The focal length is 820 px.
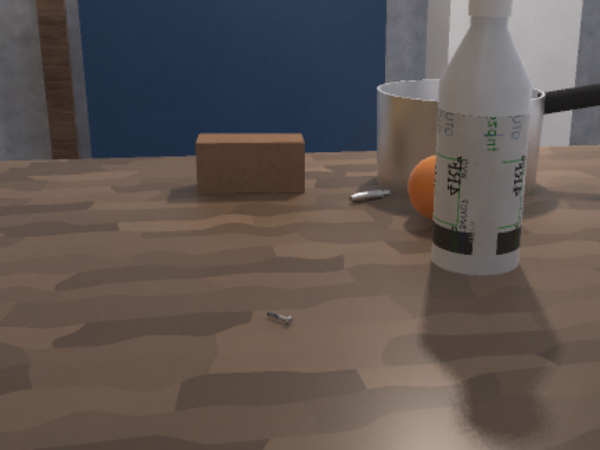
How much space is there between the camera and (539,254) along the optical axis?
0.627 m

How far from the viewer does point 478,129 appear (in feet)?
1.817

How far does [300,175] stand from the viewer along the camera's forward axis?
2.628 feet

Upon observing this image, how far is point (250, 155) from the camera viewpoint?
793mm

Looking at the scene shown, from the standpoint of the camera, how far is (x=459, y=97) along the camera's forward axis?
0.555 m

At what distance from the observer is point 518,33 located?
1935 millimetres

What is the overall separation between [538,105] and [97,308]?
46.1 centimetres

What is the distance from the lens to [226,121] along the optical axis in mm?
2520

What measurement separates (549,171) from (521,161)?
0.348 m

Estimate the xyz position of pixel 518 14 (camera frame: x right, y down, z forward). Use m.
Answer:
(0.520, -0.502, 1.921)

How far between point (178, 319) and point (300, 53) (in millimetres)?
2056

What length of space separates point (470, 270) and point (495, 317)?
7.8 centimetres

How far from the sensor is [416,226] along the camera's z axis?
69.9cm

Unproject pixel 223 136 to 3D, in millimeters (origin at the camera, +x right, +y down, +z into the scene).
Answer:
(-73, -87, 818)
